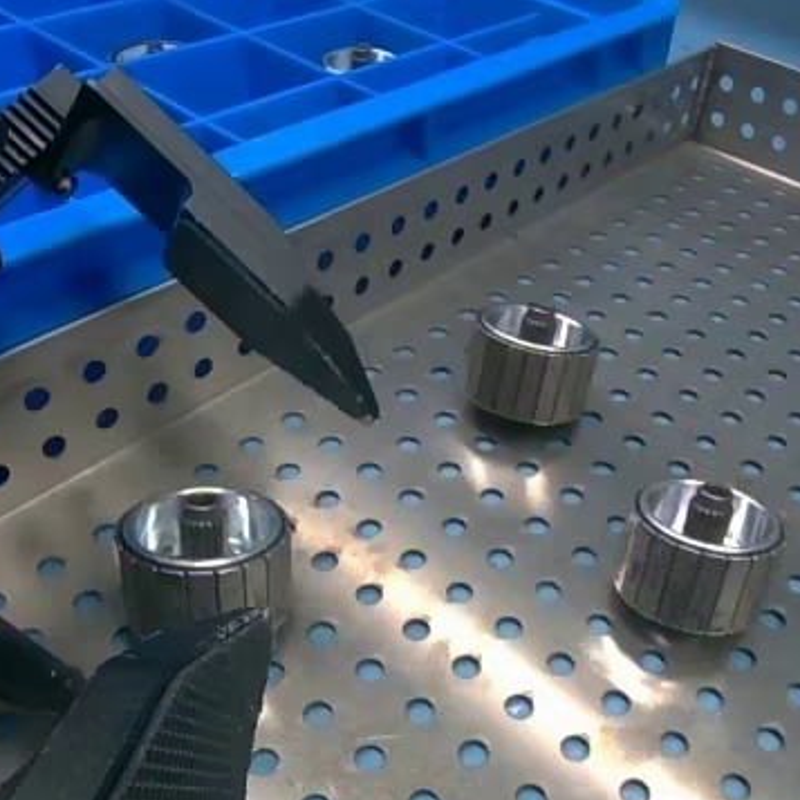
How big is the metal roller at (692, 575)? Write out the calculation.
Physical size: about 3.6 cm
Edges: (677, 627), (719, 488)
Apparent size = sqrt((719 - 677)^2 + (627 - 488)^2) = 145 px
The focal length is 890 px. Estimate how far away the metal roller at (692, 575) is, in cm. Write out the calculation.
Distance = focal length * physical size / apparent size = 890 * 3.6 / 145 = 22.1 cm
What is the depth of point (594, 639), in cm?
22.2
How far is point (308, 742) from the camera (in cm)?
19.4
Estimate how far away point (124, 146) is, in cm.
17.7
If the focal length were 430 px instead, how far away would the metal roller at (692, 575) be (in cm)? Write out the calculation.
Distance = focal length * physical size / apparent size = 430 * 3.6 / 145 = 10.7 cm
